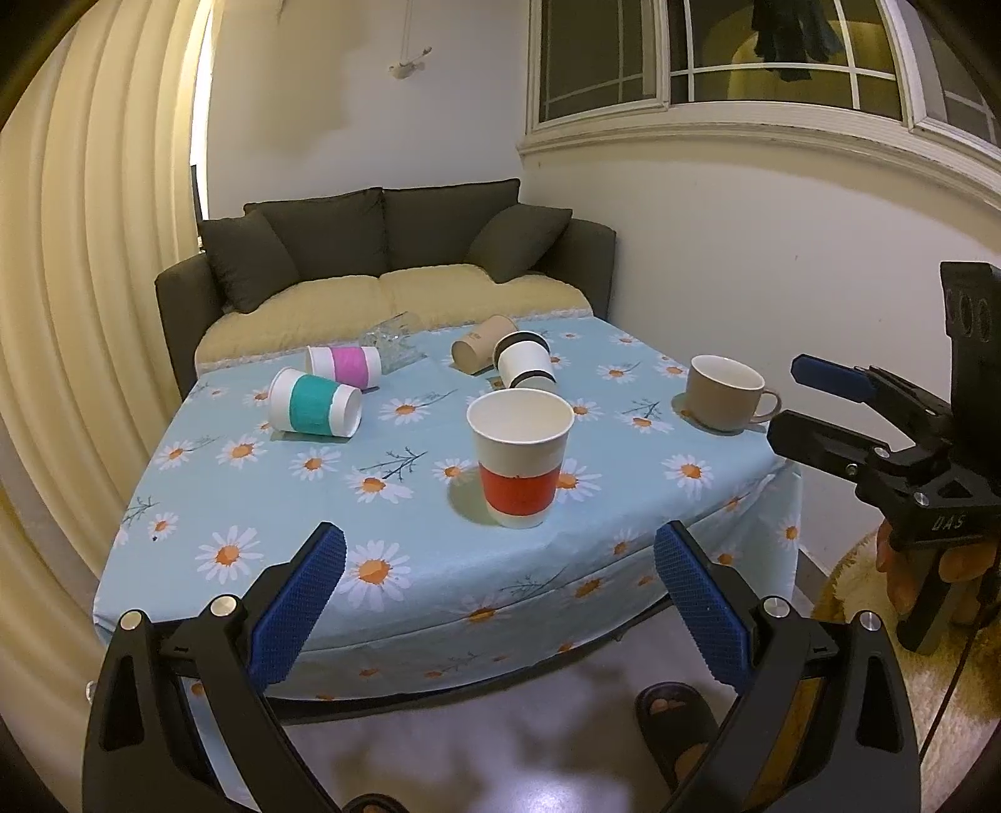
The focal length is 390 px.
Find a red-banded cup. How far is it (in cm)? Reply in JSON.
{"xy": [519, 427], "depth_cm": 27.6}
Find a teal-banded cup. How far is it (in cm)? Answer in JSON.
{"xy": [311, 404], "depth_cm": 36.2}
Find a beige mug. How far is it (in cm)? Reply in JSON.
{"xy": [724, 391], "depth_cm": 38.4}
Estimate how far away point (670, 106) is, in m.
0.697
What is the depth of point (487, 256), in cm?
121.1
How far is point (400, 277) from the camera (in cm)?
120.0
